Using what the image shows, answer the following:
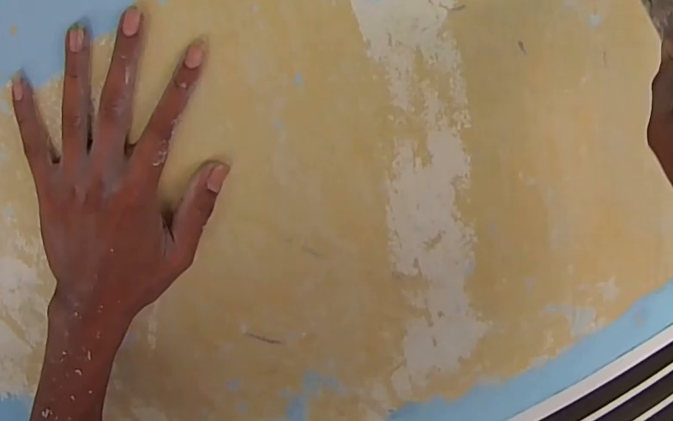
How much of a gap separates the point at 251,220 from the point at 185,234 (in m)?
0.049

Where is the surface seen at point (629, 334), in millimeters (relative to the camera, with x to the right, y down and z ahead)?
(313, 146, 507)

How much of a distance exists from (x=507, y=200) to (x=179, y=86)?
0.256 meters

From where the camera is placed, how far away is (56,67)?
0.289m

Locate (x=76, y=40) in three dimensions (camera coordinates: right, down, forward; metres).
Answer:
(-0.164, -0.093, 0.281)

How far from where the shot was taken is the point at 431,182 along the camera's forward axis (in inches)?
14.72

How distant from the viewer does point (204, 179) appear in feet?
1.075

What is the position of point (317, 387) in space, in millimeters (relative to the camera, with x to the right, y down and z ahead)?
(-23, 149, 433)

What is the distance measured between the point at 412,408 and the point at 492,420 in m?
0.106

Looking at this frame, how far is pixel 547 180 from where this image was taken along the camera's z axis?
39.7cm

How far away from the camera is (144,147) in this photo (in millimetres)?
306

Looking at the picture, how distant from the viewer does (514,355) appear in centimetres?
47.0

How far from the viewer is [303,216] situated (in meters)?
0.365

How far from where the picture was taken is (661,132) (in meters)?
0.246

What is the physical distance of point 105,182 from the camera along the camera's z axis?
0.303m
